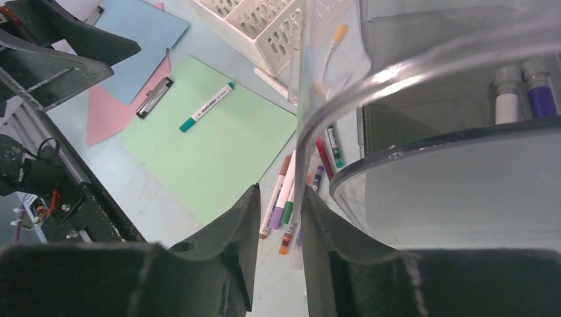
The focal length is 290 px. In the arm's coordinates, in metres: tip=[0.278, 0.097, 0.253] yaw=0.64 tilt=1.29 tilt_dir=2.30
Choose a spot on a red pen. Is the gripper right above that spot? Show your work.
Red pen: pixel (322, 154)
Where the gripper would land: (340, 239)
Gap right in the picture ≈ -0.015 m
Gap up in the picture ≈ 0.115 m
Picture right, in the arm's axes = (cos(yaw), sin(yaw)) = (cos(0.64), sin(0.64)) = (0.802, 0.597)
Picture up, in the arm's axes = (-sin(yaw), cos(yaw)) = (-0.597, 0.802)
Move = gap right × picture right + gap up × picture up = -0.015 × (0.802, 0.597) + 0.115 × (-0.597, 0.802) = (-0.081, 0.083) m
Target = tip + move = (0.278, 0.097) + (-0.081, 0.083) = (0.197, 0.180) m
Distance to move = √((-0.081)² + 0.083²) = 0.116 m
Lined up (within 0.02 m)? 0.116 ≥ 0.02, so no
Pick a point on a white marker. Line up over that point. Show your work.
White marker: pixel (228, 87)
Where the gripper would land: (340, 239)
Gap right in the picture ≈ -0.173 m
Gap up in the picture ≈ 0.262 m
Picture right, in the arm's axes = (cos(yaw), sin(yaw)) = (cos(0.64), sin(0.64)) = (0.802, 0.597)
Picture up, in the arm's axes = (-sin(yaw), cos(yaw)) = (-0.597, 0.802)
Move = gap right × picture right + gap up × picture up = -0.173 × (0.802, 0.597) + 0.262 × (-0.597, 0.802) = (-0.295, 0.107) m
Target = tip + move = (0.278, 0.097) + (-0.295, 0.107) = (-0.017, 0.204) m
Distance to move = √((-0.295)² + 0.107²) = 0.314 m
Lined up before the move (within 0.02 m)? 0.314 ≥ 0.02, so no
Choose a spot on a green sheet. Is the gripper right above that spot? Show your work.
Green sheet: pixel (207, 161)
Where the gripper would land: (340, 239)
Gap right in the picture ≈ -0.206 m
Gap up in the picture ≈ 0.131 m
Picture right, in the arm's axes = (cos(yaw), sin(yaw)) = (cos(0.64), sin(0.64)) = (0.802, 0.597)
Picture up, in the arm's axes = (-sin(yaw), cos(yaw)) = (-0.597, 0.802)
Move = gap right × picture right + gap up × picture up = -0.206 × (0.802, 0.597) + 0.131 × (-0.597, 0.802) = (-0.243, -0.018) m
Target = tip + move = (0.278, 0.097) + (-0.243, -0.018) = (0.035, 0.079) m
Distance to move = √((-0.243)² + (-0.018)²) = 0.244 m
Lined up (within 0.02 m)? 0.244 ≥ 0.02, so no
